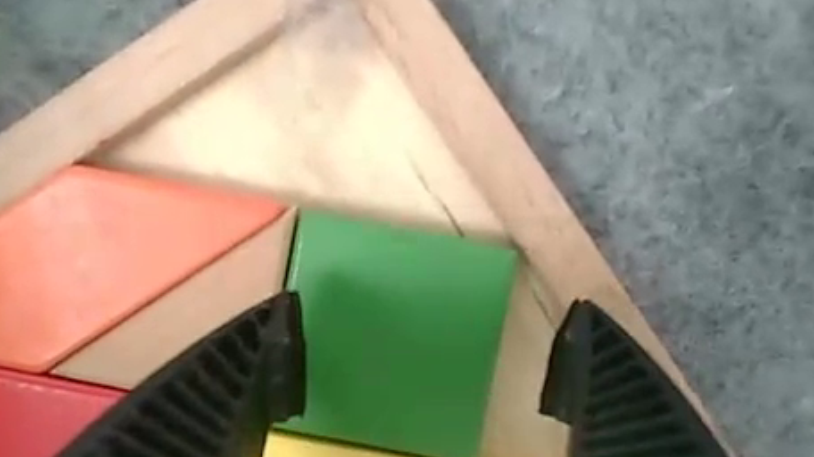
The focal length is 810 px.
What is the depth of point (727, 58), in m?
0.16
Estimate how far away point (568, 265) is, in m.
0.15
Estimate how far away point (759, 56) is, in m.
0.16
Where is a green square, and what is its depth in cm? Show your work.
Location: (398, 332)
Opposite edges: (370, 447), (410, 227)
Size in pixels = √((410 - 370)² + (447 - 227)²) = 224 px
True size ≈ 4.1 cm
Depth = focal length × true size / size in pixels = 810 × 4.1 / 224 = 14.8 cm
